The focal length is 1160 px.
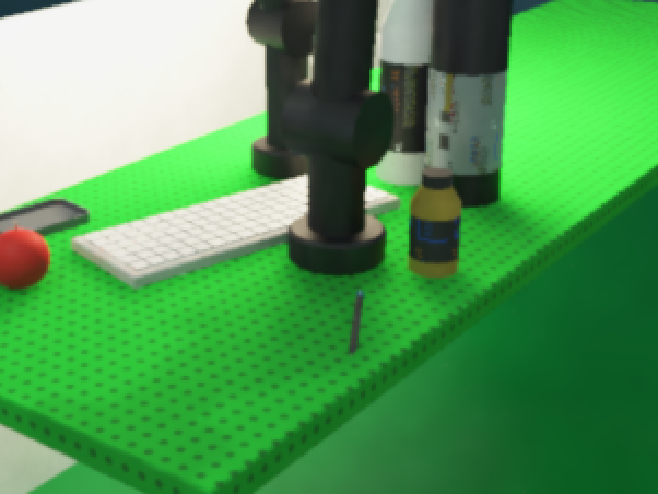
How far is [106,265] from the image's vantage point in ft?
3.821

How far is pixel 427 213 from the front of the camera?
1143 millimetres

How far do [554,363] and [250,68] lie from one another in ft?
2.879

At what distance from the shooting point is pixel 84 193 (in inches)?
54.52

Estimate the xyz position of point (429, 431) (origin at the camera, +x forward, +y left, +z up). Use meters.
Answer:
(2.200, -0.185, -0.344)

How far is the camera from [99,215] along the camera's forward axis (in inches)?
51.85

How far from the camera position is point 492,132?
52.14 inches

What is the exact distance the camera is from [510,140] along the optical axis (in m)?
1.588

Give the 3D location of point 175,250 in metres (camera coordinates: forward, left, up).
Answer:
(1.180, 0.157, -0.003)

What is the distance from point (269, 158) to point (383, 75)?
0.564 ft

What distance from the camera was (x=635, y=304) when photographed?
2727 mm

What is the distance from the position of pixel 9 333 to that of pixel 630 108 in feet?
3.443

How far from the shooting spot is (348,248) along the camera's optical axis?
115.4 centimetres

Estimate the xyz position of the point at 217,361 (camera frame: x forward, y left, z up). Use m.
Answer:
(0.997, 0.096, -0.099)

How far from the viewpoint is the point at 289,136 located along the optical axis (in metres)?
1.147
